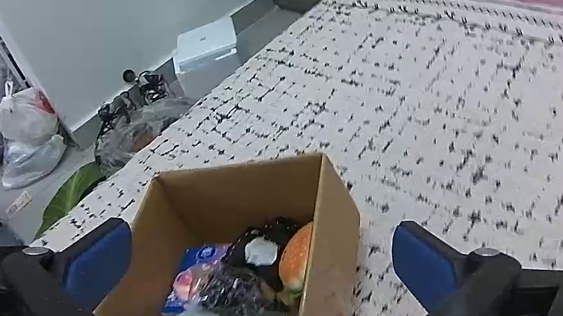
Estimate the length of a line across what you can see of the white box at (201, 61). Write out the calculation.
Real span ~ 19.3 cm
Opposite edges: (175, 72), (236, 48)
Span in the image = sqrt((236 - 175)**2 + (72 - 48)**2) = 66 px
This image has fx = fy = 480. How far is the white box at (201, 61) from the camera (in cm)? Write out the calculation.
Depth = focal length * real span / span in the image = 480 * 19.3 / 66 = 140.4 cm
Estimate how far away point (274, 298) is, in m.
0.298
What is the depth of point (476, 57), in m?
0.499
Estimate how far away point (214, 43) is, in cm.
145.5
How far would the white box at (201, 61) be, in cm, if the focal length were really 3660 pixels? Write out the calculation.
Depth = focal length * real span / span in the image = 3660 * 19.3 / 66 = 1070.3 cm
